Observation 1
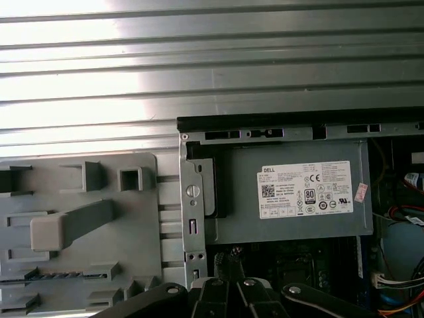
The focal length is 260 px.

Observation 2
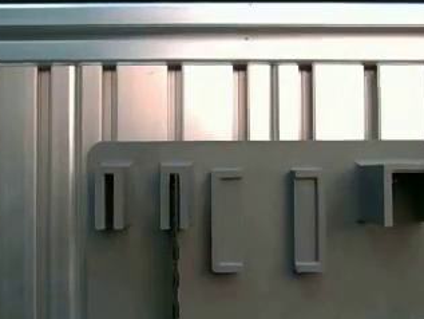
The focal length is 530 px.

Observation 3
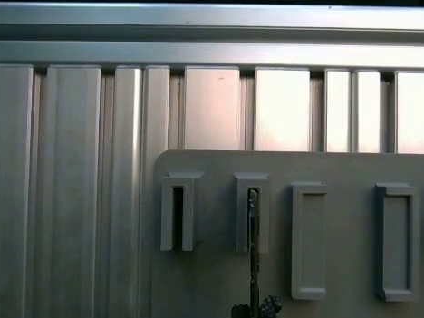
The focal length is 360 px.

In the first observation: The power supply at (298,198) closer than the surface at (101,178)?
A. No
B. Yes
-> B
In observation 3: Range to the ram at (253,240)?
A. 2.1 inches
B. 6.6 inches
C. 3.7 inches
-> B
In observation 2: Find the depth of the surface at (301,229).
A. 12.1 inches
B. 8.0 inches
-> A
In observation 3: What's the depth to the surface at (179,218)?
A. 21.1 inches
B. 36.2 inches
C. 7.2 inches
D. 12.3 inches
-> C
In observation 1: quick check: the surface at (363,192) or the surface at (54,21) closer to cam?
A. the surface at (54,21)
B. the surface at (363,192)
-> B
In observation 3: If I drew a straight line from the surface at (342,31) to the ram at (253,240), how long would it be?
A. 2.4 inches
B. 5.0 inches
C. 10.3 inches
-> B
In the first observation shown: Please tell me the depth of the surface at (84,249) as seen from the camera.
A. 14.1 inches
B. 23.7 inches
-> A
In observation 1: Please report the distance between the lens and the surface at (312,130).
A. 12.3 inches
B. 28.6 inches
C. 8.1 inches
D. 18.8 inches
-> C
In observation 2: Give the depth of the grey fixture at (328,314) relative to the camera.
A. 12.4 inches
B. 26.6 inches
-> A
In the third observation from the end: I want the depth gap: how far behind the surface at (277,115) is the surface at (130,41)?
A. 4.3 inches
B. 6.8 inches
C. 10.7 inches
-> B
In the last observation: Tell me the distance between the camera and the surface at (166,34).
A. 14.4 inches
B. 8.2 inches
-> B
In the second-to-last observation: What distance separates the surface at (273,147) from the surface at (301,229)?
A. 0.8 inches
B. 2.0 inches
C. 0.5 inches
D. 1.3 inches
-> B
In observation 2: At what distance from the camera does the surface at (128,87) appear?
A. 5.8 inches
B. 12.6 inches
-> B
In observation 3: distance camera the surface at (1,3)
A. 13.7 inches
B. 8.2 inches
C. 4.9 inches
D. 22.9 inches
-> B
